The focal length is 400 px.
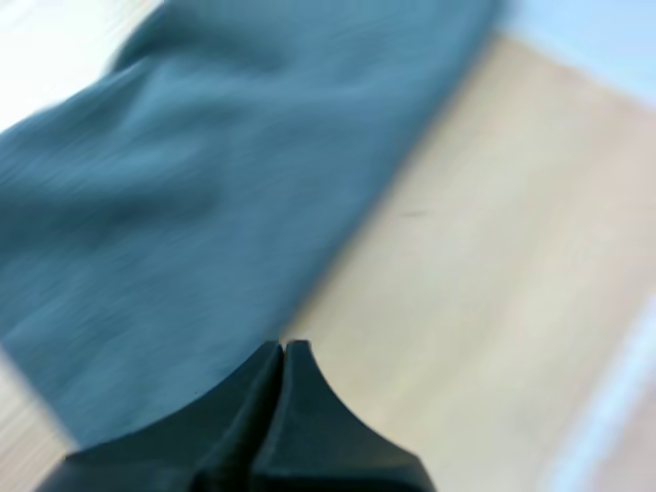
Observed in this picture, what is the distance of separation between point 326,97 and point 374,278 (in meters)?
0.121

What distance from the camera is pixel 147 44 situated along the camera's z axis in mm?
263

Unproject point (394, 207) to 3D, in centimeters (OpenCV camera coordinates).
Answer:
(3.7, -2.5, 23.8)

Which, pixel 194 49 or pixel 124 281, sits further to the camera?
pixel 194 49

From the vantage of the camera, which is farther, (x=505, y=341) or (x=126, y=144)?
(x=126, y=144)

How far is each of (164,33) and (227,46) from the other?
0.137ft

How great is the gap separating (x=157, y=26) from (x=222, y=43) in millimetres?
44

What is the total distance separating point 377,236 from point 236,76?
144 mm

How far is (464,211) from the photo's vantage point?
235 millimetres

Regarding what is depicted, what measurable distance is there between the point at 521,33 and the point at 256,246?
0.779ft

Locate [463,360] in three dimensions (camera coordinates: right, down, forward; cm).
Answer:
(6.8, 5.8, 20.6)

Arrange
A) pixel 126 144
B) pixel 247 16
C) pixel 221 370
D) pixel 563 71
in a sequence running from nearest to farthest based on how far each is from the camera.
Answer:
pixel 221 370 → pixel 126 144 → pixel 563 71 → pixel 247 16

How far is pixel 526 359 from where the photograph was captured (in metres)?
0.204

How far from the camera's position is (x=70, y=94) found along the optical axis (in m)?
0.278

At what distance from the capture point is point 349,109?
0.249m

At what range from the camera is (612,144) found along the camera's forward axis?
0.808ft

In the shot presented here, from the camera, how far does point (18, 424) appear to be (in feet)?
0.665

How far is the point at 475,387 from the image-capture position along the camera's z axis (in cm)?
20.1

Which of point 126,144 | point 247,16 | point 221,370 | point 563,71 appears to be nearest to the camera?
point 221,370

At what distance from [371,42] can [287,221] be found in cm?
14.4

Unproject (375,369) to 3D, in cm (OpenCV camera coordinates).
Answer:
(2.2, 6.2, 20.6)

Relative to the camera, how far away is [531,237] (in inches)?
8.96
